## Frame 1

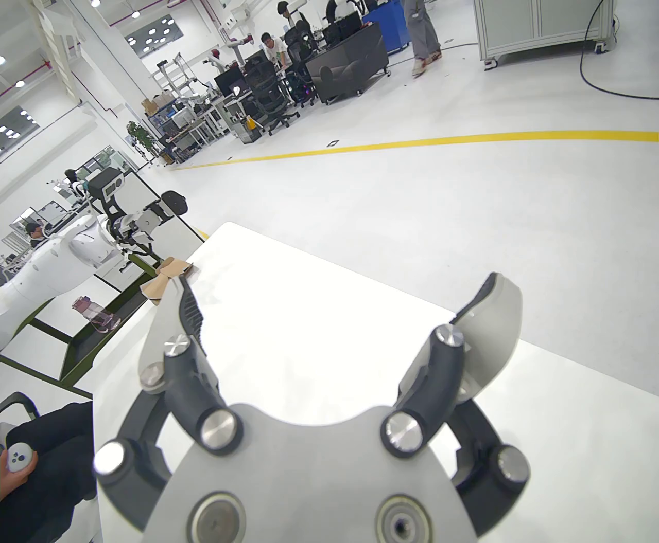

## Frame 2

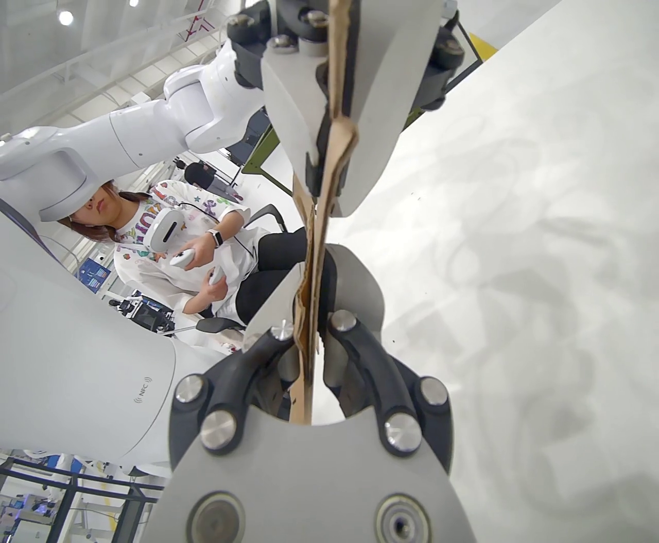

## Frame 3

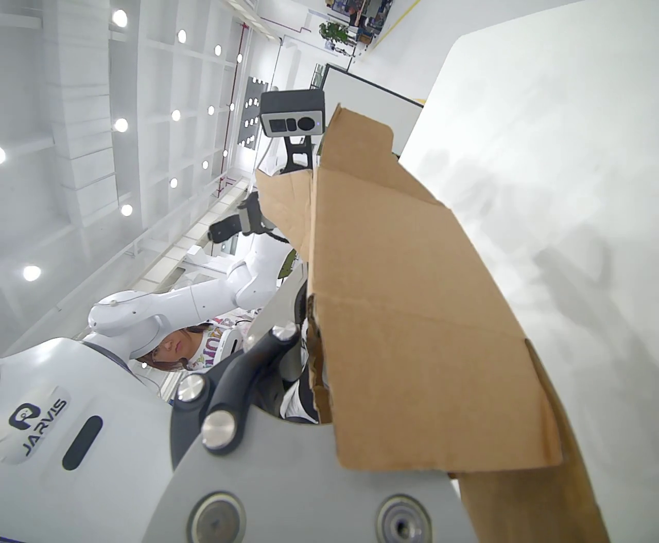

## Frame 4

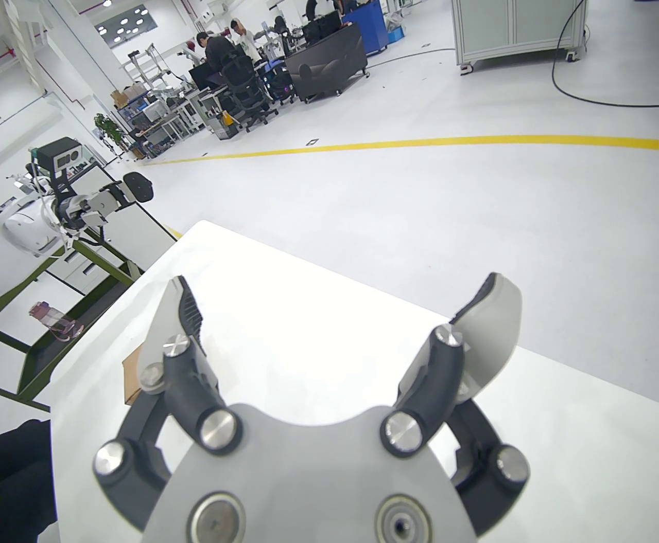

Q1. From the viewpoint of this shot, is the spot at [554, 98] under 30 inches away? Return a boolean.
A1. False

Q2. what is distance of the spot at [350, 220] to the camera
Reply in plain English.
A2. 59.1 inches, roughly.

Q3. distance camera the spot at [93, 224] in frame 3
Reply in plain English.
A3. The spot at [93, 224] in frame 3 sits about 154.7 inches away.

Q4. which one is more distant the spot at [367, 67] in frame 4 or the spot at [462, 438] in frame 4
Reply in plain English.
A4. the spot at [367, 67] in frame 4

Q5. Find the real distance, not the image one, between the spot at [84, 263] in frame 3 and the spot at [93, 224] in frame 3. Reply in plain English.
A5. 26.7 inches or so.

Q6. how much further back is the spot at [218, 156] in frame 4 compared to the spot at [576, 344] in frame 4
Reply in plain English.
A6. The spot at [218, 156] in frame 4 sits 100.7 inches further back.

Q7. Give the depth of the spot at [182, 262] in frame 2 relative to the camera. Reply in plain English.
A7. Somewhere near 29.6 inches.

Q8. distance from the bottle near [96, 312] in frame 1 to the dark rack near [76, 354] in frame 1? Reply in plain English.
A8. 8.9 inches or so.

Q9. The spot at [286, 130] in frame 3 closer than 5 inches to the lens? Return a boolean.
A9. False

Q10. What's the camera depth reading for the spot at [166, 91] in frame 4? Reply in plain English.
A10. Roughly 141.9 inches from the viewpoint.

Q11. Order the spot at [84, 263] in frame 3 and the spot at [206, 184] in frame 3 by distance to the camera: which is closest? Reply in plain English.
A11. The spot at [84, 263] in frame 3 sits closer.

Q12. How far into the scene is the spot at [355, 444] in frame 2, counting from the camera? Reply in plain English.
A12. It's about 2.1 inches away.

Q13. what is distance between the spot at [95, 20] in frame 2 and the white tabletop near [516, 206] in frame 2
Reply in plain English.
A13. It comes to 228.3 inches.

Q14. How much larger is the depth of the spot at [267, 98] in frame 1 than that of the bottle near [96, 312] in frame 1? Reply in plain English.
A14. 90.4 inches farther.

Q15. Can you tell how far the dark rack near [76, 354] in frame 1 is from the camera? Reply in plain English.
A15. 38.2 inches, roughly.

